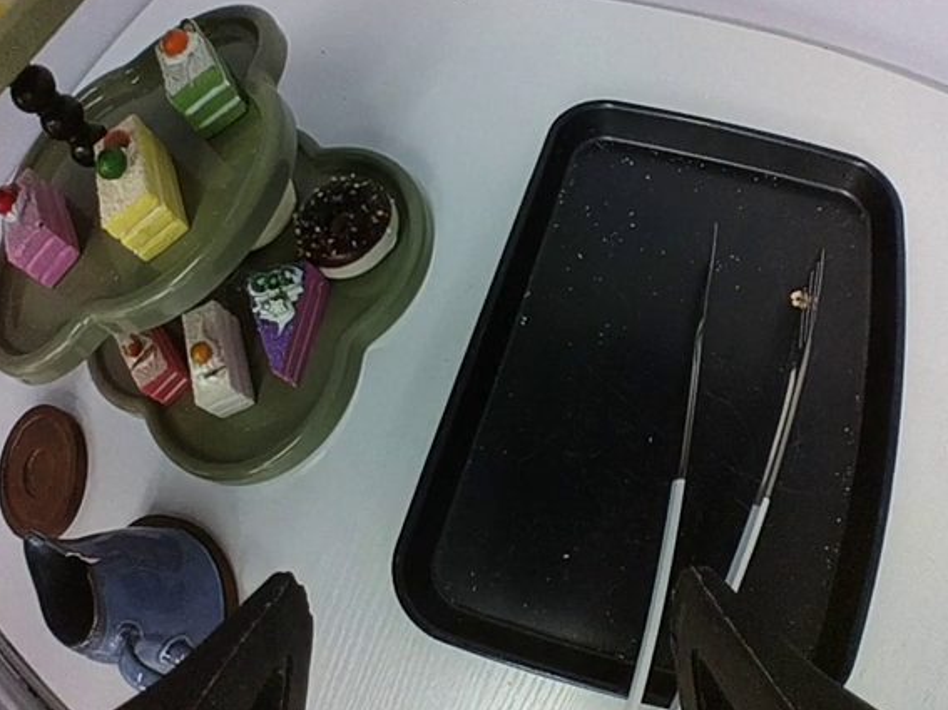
What's the approach distance from the fingertips to the olive scalloped stand @ (x=239, y=455)?
Options: 188mm | 109mm
Answer: 188mm
Depth reading at the black speckled tray @ (x=591, y=413)?
Options: 307mm | 803mm | 497mm | 190mm
Answer: 307mm
Tell me whether the black speckled tray @ (x=591, y=413) sits left of the fingers.
Options: No | Yes
Answer: No
